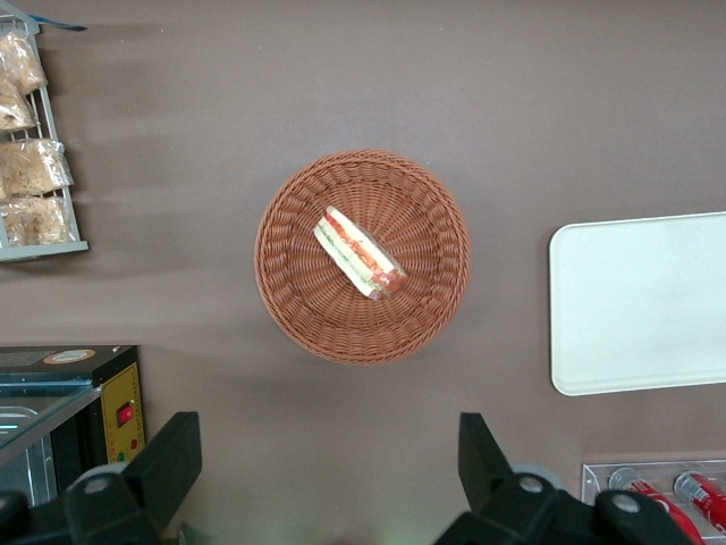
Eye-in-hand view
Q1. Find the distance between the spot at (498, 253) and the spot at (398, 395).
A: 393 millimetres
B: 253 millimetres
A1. B

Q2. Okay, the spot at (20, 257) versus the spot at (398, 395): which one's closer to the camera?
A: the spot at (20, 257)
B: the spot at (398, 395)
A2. A

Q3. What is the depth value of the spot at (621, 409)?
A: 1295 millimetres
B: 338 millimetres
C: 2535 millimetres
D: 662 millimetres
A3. D

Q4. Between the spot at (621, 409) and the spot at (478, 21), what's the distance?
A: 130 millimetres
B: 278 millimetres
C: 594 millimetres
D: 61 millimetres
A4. C

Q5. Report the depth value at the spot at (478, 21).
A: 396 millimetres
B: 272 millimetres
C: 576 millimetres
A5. C

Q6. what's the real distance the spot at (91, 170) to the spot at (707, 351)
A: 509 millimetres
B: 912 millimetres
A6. B

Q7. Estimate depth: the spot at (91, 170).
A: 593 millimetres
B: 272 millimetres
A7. A

